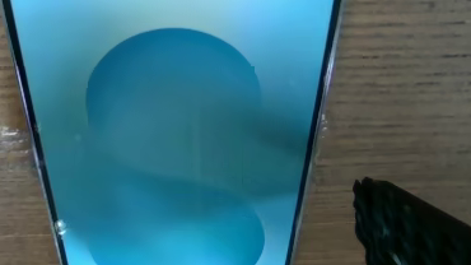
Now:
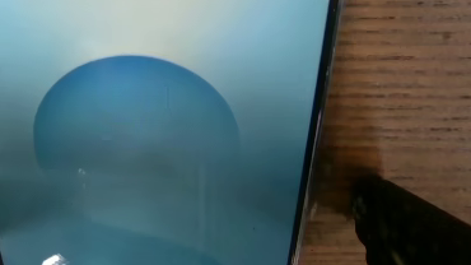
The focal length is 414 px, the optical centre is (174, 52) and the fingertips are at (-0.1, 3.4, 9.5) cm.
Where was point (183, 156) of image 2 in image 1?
[213, 111]
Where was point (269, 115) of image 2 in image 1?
[285, 75]
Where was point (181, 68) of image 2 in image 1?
[214, 37]
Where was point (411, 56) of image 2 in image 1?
[402, 23]
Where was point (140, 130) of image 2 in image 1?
[178, 91]
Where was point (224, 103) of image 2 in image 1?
[249, 65]
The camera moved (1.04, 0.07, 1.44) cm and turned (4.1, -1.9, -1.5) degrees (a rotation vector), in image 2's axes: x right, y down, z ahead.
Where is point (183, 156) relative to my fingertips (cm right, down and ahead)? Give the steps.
Same point in image 1: (213, 111)
Lens distortion: small
Corrected for the turn = (213, 111) rotated by (-4.1, 1.9, 1.5) degrees = (226, 143)
Parallax in x = 226 - 183 = 43 px
Pixels from centre = 226 - 174 = 52 px
Depth = (focal length · move right - pixels from centre · move ahead) / parallax = (414 · 1.04 - 52 · 1.44) / 43 = (430.56 - 74.88) / 43 = 355.68 / 43 = 8.3 cm
Right of the camera = (x - centre x) · depth / focal length = (183 - 174) · 8.3 / 414 = 0.2 cm
Down from the camera = (y - centre y) · depth / focal length = (156 - 52) · 8.3 / 414 = 2.1 cm
From the fingertips = (right, down, depth) - fingertips = (0.2, 2.1, 8.3) - (-0.1, 3.4, 9.5) = (0.3, -1.3, -1.2) cm
Between the fingers? maybe
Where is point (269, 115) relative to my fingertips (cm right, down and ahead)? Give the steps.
Same point in image 1: (285, 75)
Lens distortion: small
Corrected for the turn = (285, 75) rotated by (-4.1, 1.9, 1.5) degrees = (300, 108)
Parallax in x = 300 - 269 = 31 px
Pixels from centre = 300 - 174 = 126 px
Depth = (focal length · move right - pixels from centre · move ahead) / parallax = (414 · 1.04 - 126 · 1.44) / 31 = (430.56 - 181.44) / 31 = 249.12 / 31 = 8.0 cm
Right of the camera = (x - centre x) · depth / focal length = (269 - 174) · 8.0 / 414 = 1.8 cm
Down from the camera = (y - centre y) · depth / focal length = (115 - 52) · 8.0 / 414 = 1.2 cm
From the fingertips = (right, down, depth) - fingertips = (1.8, 1.2, 8.0) - (-0.1, 3.4, 9.5) = (1.9, -2.2, -1.5) cm
Between the fingers? no
